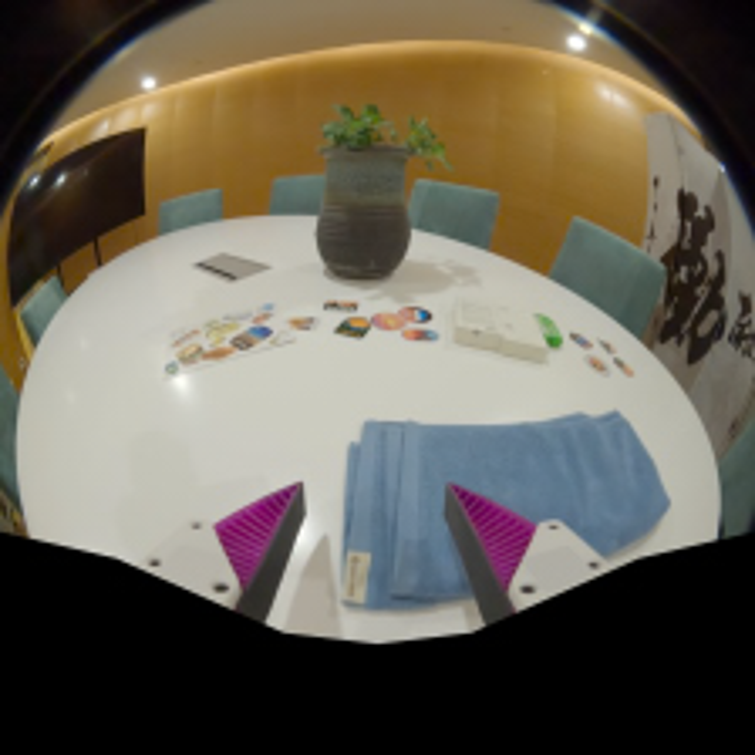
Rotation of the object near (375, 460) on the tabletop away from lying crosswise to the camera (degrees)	87 deg
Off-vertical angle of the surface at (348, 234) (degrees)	6 deg
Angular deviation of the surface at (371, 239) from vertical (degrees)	4 deg
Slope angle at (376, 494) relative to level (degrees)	8 deg
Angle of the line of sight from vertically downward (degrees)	50 deg
